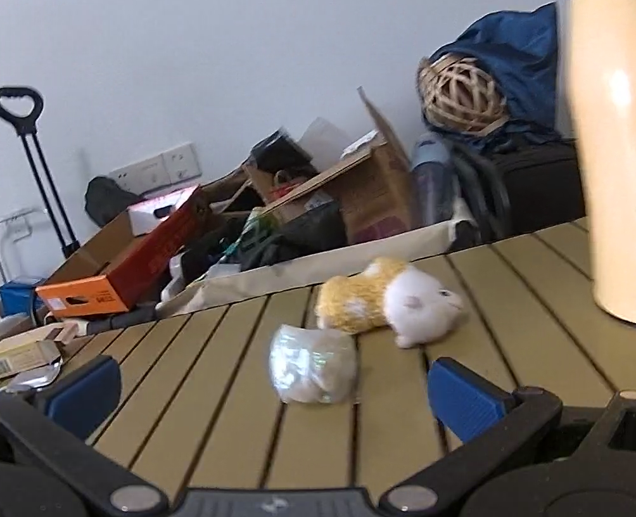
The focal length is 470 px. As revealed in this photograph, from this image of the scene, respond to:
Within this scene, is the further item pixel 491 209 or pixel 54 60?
pixel 54 60

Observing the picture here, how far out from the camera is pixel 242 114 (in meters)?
1.14

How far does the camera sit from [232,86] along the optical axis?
1.12m

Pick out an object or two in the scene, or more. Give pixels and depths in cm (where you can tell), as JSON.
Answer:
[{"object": "plush hamster", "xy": [393, 303], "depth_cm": 41.4}, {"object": "slatted table", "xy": [560, 388]}]

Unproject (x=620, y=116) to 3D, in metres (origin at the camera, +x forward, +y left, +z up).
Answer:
(0.270, -0.215, 0.097)

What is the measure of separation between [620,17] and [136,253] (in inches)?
29.73

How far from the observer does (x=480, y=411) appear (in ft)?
0.34

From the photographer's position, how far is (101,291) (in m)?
0.72

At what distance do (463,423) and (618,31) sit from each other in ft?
0.98

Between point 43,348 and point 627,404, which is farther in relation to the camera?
point 43,348

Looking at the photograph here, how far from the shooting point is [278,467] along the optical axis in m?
0.30

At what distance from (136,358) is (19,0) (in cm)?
122.3

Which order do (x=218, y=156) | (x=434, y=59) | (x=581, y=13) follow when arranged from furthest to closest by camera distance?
(x=218, y=156)
(x=434, y=59)
(x=581, y=13)

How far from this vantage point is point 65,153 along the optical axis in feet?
3.91

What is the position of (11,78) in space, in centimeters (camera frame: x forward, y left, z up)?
(112.6, 91.5, 54.5)

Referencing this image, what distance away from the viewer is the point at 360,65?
1.08 m

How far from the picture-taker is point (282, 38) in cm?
107.2

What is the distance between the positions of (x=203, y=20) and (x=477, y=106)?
70.2 centimetres
